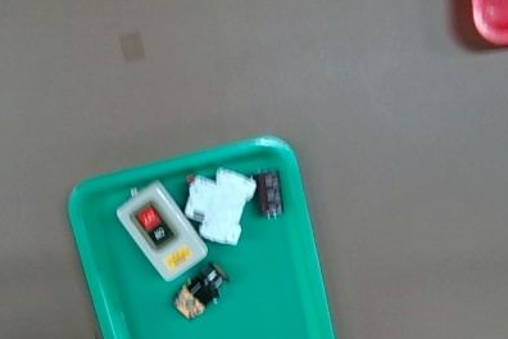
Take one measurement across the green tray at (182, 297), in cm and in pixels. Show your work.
Real size ≈ 26.1 cm
Edges: (99, 318), (318, 265)
Apparent size = √((318 - 99)² + (318 - 265)²) = 225 px
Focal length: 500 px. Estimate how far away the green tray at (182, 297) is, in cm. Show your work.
Depth = focal length · real size / apparent size = 500 · 26.1 / 225 = 58.0 cm
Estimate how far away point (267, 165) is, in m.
0.559
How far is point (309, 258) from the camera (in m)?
0.576
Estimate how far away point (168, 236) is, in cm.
53.5
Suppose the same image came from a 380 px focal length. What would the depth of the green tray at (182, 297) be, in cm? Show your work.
Depth = focal length · real size / apparent size = 380 · 26.1 / 225 = 44.1 cm
